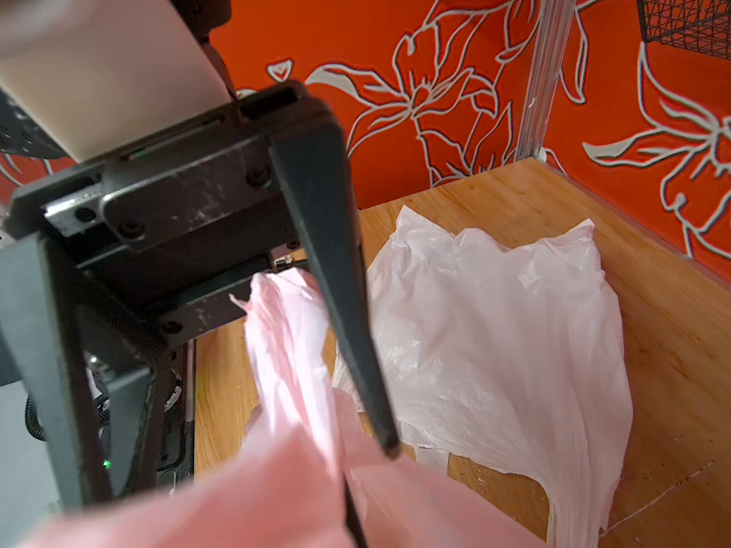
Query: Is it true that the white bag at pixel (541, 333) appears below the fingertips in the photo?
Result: No.
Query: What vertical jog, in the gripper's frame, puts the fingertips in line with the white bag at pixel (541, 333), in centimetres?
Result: Move the gripper 15.1cm down.
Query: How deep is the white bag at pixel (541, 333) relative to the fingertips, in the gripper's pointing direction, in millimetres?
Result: Looks like 292mm.
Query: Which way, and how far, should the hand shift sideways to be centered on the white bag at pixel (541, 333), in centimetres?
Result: Best guess: 24.7cm right.
